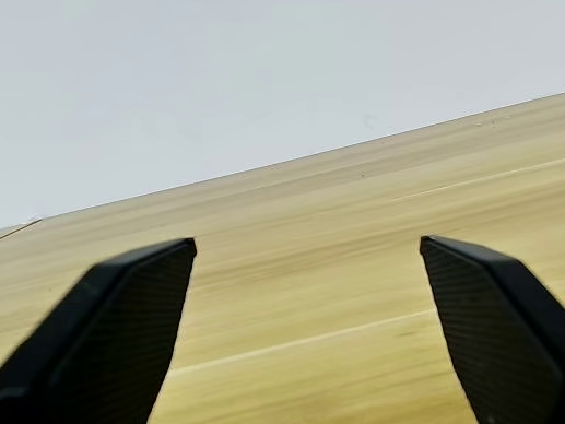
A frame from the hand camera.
- measured depth of pixel [433, 269]: 9.2 centimetres
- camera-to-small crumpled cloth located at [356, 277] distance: Can't see any small crumpled cloth
- pale wall position in the image: [249, 62]
- nearer to lens (pixel [369, 207] / pixel [221, 223]): Pixel [369, 207]
